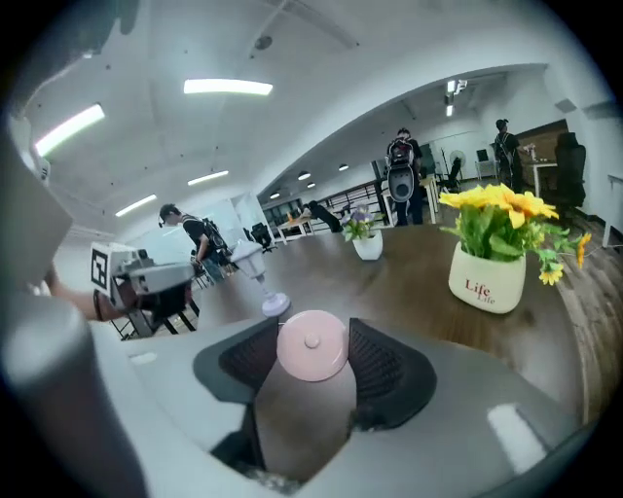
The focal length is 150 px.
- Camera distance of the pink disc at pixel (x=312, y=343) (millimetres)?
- 86mm, roughly.
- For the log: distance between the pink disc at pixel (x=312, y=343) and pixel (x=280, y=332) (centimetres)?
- It comes to 2.4cm.
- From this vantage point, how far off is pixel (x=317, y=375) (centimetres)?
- Depth: 7.7cm.
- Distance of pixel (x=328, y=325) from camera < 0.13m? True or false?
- True.
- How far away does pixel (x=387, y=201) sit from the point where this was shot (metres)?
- Maybe 2.241m.
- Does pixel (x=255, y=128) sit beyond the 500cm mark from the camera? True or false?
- False.
